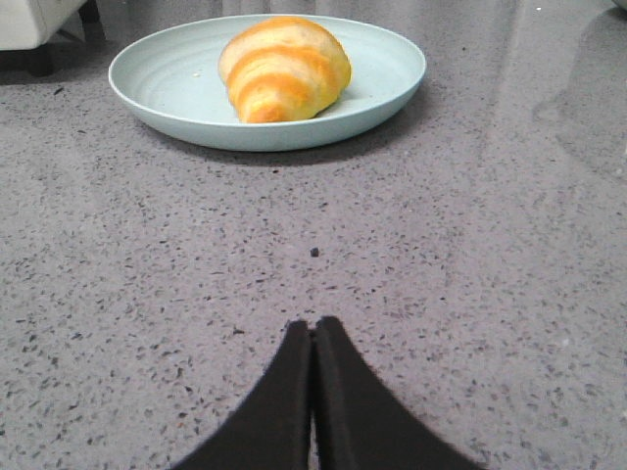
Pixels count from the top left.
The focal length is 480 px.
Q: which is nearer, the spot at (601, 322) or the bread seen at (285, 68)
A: The spot at (601, 322).
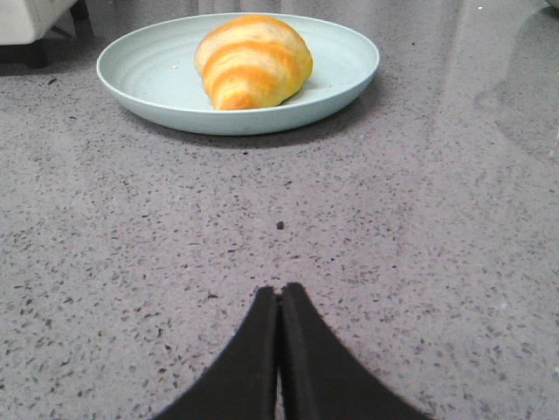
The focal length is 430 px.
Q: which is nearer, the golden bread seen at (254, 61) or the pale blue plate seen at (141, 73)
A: The golden bread.
